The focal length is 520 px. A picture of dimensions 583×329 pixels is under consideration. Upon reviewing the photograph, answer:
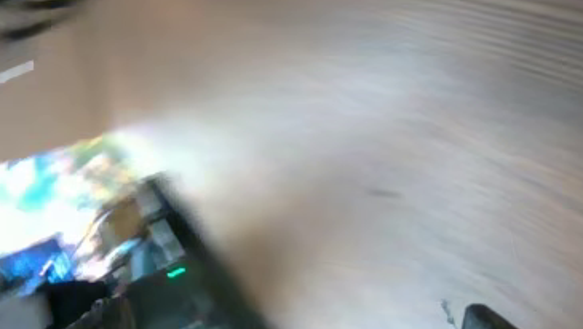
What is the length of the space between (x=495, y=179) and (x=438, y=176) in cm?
2.4

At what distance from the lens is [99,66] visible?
2.653 ft

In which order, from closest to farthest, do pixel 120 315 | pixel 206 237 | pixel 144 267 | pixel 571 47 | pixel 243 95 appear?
pixel 120 315 → pixel 571 47 → pixel 243 95 → pixel 206 237 → pixel 144 267

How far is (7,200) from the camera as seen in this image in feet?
8.289

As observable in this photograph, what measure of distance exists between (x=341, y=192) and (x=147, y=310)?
31.8 cm

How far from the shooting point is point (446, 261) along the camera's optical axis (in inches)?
7.17

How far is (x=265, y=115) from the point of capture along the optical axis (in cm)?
28.1

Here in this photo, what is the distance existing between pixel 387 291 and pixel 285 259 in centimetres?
11.9

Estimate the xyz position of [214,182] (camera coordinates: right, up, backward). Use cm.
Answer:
(-6.2, -1.4, -42.3)

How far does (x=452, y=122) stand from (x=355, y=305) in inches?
5.49

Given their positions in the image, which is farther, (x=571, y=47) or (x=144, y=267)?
(x=144, y=267)

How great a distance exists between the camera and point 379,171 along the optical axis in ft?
0.655

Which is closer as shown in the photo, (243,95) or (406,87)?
(406,87)

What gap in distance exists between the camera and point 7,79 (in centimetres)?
85.4

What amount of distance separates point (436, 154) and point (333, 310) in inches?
6.08

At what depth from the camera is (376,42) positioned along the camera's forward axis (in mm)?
173

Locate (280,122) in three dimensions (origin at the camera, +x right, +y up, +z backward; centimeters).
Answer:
(-0.6, 2.2, -26.7)

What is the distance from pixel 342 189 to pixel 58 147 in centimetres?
85.0

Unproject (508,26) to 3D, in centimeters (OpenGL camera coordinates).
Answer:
(5.3, 3.4, -12.4)

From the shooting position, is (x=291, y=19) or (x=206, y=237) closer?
(x=291, y=19)

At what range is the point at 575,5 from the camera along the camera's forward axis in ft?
0.351

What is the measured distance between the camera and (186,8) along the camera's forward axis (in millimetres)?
338

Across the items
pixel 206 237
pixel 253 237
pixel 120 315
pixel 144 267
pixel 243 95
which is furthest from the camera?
pixel 144 267
